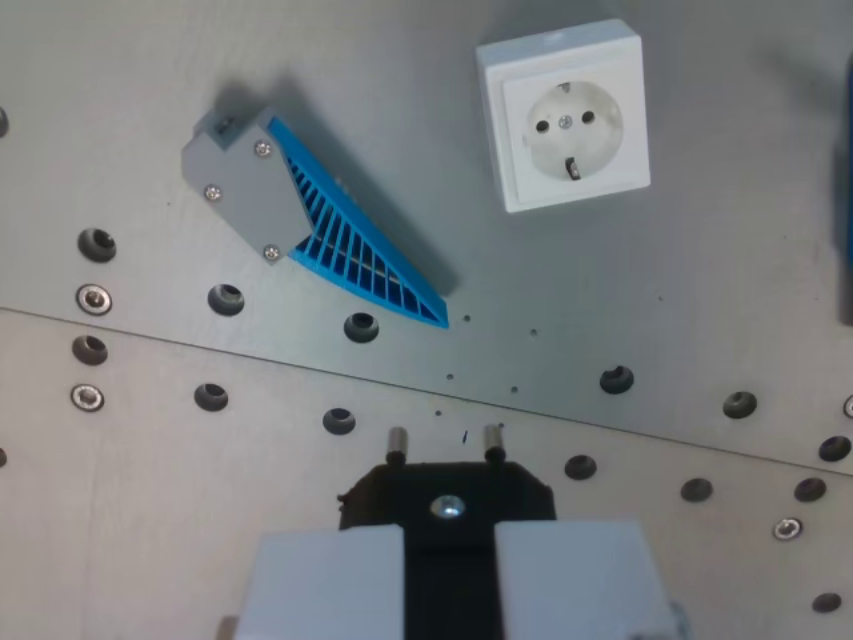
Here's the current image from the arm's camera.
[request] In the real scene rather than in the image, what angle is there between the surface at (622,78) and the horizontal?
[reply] 10°
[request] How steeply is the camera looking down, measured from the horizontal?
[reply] 63°
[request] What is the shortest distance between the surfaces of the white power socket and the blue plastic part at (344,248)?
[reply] 5.9 cm
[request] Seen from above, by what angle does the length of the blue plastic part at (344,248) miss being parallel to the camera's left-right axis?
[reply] 50°
